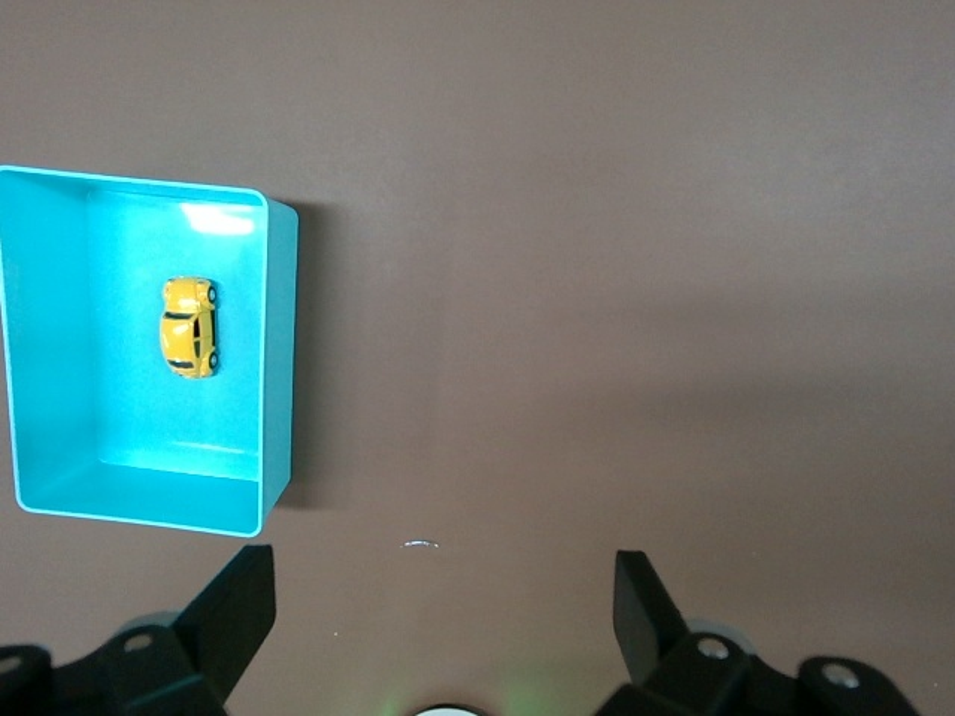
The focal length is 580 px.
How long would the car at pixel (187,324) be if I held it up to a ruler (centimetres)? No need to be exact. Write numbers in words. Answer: Ten centimetres
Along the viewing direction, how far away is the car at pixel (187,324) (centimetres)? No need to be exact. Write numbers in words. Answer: Fifty-eight centimetres
